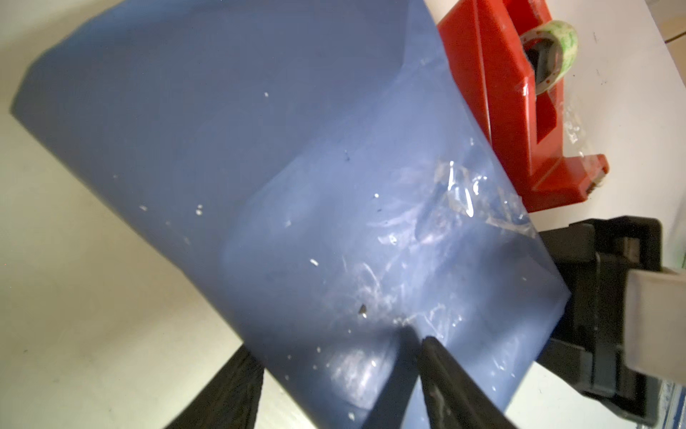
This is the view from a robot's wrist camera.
[request] From the camera, how far is pixel (251, 223)? A rough figure will do.
[reply] 7 cm.
[request] what depth is pixel (240, 128) at
A rough figure will do.
[reply] 7 cm.
[request] For this image, determine the depth of pixel (500, 258). A rough figure will do.
[reply] 11 cm.
[request] dist pixel (240, 128) to pixel (500, 258)? A rough figure will do.
[reply] 12 cm.
[request] Of pixel (436, 65) and pixel (154, 128), which is a longer way from the camera?
[reply] Pixel (436, 65).
[request] Find the distance between pixel (560, 74) and the camera. A rough figure will do.
[reply] 15 cm.
[request] For this image, determine the depth of pixel (587, 178). A rough figure will do.
[reply] 16 cm.
